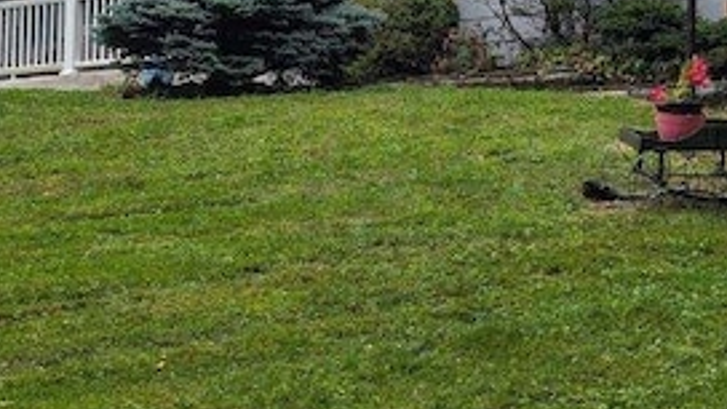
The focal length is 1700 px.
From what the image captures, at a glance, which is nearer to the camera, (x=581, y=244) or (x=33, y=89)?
(x=581, y=244)

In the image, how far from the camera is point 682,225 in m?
8.76

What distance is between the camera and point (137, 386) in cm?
684

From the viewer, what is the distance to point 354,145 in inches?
442

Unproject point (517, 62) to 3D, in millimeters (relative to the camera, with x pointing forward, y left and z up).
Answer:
(15447, -1404, 1293)

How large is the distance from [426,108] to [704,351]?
599 cm

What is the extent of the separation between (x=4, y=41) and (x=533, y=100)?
757 centimetres

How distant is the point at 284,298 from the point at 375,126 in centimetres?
414

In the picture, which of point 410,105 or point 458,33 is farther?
point 458,33

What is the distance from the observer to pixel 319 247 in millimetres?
8722

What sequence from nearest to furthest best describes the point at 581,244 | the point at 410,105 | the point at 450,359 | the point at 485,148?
the point at 450,359, the point at 581,244, the point at 485,148, the point at 410,105

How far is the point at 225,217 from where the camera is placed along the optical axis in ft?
31.2

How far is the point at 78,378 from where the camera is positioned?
6970 mm

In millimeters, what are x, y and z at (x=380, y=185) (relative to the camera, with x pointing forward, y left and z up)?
(10026, -103, 111)

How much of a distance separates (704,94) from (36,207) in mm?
5796

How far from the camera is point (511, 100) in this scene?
12975mm

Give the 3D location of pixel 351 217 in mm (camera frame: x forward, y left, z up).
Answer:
(9325, 64, -72)

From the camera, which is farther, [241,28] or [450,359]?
[241,28]

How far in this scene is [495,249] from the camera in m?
8.44

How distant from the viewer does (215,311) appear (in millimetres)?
7733

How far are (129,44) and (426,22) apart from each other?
2779 millimetres

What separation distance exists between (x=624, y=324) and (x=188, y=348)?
6.04ft

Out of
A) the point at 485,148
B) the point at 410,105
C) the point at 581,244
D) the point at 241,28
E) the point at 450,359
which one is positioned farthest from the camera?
the point at 241,28
